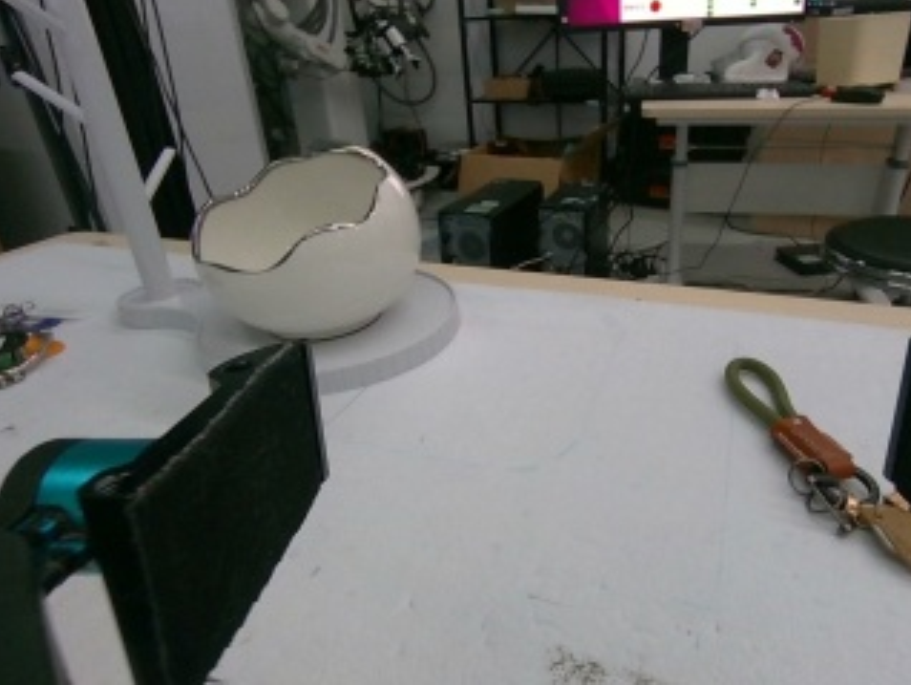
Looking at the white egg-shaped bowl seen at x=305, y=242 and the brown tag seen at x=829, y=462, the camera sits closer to the brown tag.
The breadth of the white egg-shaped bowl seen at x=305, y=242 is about 12.7 centimetres.
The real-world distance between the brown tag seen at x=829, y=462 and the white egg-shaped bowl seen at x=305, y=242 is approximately 27.6 centimetres.
